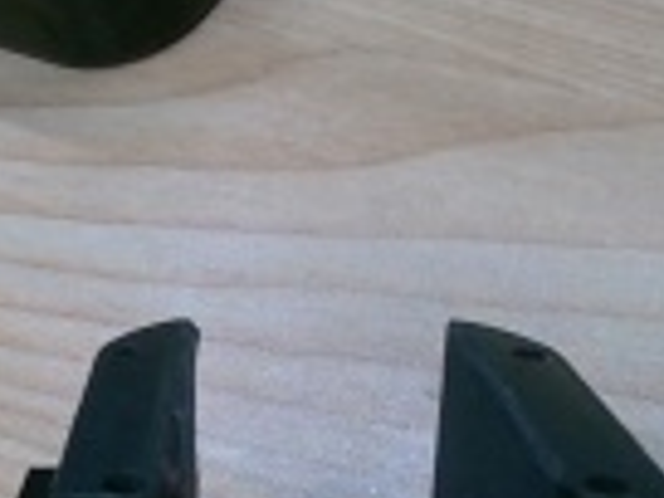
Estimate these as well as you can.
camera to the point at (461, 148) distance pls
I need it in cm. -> 15.2 cm
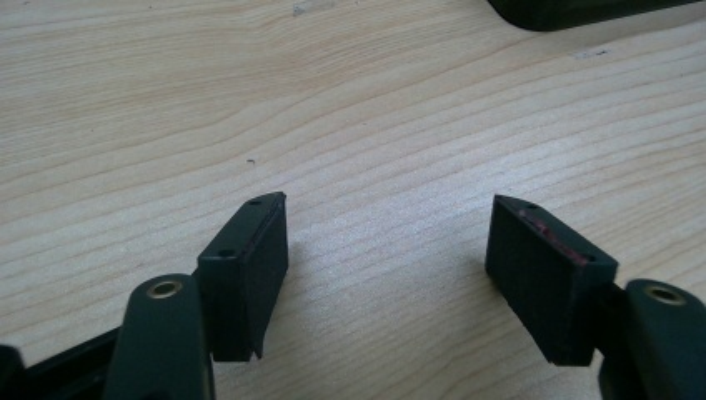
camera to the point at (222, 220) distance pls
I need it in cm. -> 11.9 cm
